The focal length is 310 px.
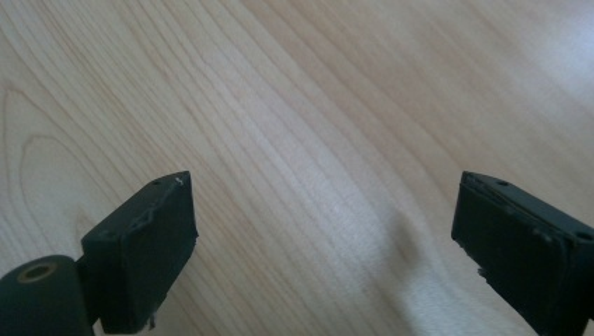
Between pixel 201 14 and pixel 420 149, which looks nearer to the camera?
pixel 420 149

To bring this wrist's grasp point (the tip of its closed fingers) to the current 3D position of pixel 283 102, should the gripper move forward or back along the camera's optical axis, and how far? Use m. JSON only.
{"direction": "forward", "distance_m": 0.024}

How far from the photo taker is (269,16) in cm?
15.5

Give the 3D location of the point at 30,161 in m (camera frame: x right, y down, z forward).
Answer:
(-0.106, -0.002, 0.120)

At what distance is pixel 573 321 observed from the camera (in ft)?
0.197

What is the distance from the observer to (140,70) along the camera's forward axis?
5.45 inches

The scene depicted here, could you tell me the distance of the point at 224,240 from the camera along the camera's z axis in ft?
0.373

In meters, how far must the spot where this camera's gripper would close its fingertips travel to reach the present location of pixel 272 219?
0.023

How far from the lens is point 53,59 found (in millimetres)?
138

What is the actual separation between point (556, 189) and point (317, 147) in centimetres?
10.4

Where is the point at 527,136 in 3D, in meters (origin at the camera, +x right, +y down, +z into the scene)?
(0.105, -0.014, 0.138)

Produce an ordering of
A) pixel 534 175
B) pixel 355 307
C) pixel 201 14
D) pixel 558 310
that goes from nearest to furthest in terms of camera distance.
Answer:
pixel 558 310 → pixel 355 307 → pixel 534 175 → pixel 201 14

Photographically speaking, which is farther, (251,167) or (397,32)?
(397,32)

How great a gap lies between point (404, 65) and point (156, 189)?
12.6 cm

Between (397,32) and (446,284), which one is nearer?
(446,284)

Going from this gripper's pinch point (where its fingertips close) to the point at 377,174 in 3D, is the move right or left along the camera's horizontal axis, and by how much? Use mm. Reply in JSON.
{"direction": "right", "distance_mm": 25}

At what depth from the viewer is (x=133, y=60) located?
0.459ft

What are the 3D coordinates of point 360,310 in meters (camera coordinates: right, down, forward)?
(0.023, 0.051, 0.108)

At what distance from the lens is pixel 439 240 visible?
11.8cm

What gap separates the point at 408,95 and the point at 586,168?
8.3cm

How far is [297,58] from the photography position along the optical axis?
146mm

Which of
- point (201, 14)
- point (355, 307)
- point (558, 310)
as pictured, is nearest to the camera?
point (558, 310)

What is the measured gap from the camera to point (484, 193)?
0.079 metres

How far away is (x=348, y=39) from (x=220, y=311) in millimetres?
134

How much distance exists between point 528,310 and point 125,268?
8.6 cm

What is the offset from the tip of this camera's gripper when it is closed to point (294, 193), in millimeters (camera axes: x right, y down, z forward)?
(-9, 4, 9)

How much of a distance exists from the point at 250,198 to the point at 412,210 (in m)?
0.065
